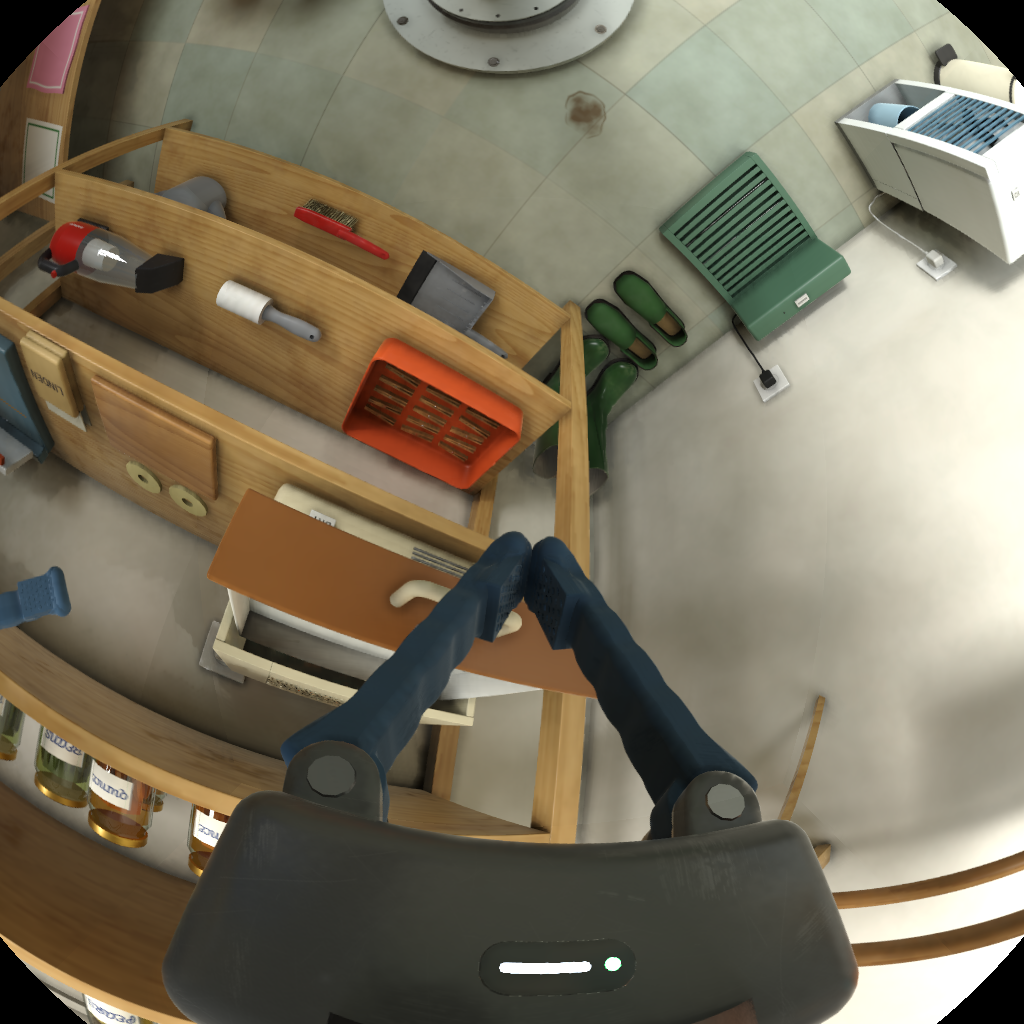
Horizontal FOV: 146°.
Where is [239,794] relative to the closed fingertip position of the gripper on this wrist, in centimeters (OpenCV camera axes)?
(-23.5, 21.3, 4.6)

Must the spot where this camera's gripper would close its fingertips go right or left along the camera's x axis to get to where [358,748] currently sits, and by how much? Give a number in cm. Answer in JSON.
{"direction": "left", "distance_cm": 3.6}

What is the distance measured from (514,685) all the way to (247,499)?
0.269 meters

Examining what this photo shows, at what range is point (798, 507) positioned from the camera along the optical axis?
26.09 inches

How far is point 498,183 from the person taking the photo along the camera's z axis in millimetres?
758

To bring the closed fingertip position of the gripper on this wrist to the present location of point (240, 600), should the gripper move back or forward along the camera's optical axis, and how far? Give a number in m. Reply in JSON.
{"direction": "forward", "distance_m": 0.090}

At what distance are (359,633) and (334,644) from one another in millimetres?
267

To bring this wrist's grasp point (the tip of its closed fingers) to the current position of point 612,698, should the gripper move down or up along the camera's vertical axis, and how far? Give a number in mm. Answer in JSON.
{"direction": "down", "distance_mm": 31}

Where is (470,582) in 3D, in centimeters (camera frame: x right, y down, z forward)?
(-1.4, 2.4, 13.5)

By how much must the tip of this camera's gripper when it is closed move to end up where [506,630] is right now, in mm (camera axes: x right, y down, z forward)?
(-10, 41, 36)

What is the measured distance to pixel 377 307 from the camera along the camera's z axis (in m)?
0.586

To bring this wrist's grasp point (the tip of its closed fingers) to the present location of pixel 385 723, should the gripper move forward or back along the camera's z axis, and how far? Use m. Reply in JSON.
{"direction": "back", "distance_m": 0.099}

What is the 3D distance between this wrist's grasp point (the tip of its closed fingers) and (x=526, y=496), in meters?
0.943

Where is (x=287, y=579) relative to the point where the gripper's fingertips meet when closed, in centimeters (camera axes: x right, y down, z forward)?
(-11.5, 0.9, -0.4)

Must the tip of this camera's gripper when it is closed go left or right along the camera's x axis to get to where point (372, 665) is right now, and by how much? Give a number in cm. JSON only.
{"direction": "left", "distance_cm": 16.6}

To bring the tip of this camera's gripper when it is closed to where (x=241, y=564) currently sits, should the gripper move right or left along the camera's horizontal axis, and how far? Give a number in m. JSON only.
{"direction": "left", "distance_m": 0.135}

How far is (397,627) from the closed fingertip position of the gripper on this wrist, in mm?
78

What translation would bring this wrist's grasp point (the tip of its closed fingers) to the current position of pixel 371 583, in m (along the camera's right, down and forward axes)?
(-0.080, 0.013, 0.022)

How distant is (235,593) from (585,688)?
24.9cm

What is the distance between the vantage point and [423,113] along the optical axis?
23.54 inches
